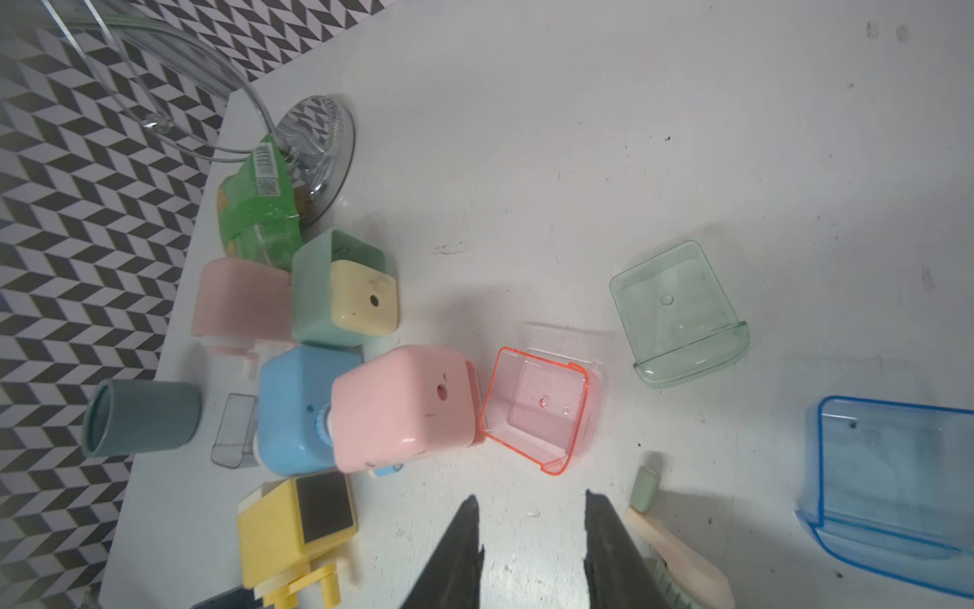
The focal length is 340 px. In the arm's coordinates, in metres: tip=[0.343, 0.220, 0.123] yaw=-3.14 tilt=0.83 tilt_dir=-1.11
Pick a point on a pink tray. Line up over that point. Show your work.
Pink tray: at (535, 411)
Spot straight below the gripper: (601, 460)
Error right in the image ≈ -0.039 m
Error up in the image ≈ 0.024 m
Image right, in the arm's axes = (cos(yaw), sin(yaw)) = (cos(-3.14), sin(-3.14)) = (-1.000, -0.002)
Image up, in the arm's axes = (-sin(yaw), cos(yaw)) = (0.002, -1.000)
Move = error right * image right + error up * image up = -0.039 * (-1.000, -0.002) + 0.024 * (0.002, -1.000) = (0.039, -0.024) m
New position = tip + move = (0.343, 0.220) + (0.039, -0.024) = (0.382, 0.196) m
Length of the move = sqrt(0.039^2 + (-0.024)^2) = 0.046 m
Lined up to begin with (within 0.02 m)? 0.046 >= 0.02, so no
